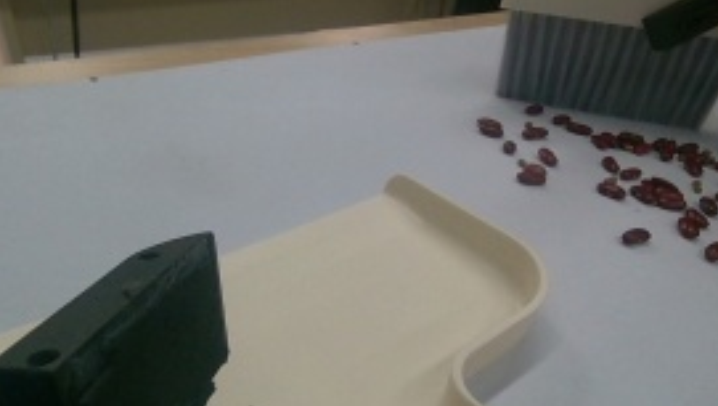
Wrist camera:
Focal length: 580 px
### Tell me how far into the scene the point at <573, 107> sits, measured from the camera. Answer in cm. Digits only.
39.0

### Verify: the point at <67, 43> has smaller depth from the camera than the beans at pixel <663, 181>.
No.

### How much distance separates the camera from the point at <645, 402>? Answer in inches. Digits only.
6.8

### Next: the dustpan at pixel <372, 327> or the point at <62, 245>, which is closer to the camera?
dustpan at pixel <372, 327>

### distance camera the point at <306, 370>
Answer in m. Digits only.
0.180

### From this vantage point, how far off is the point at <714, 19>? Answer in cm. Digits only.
31.4

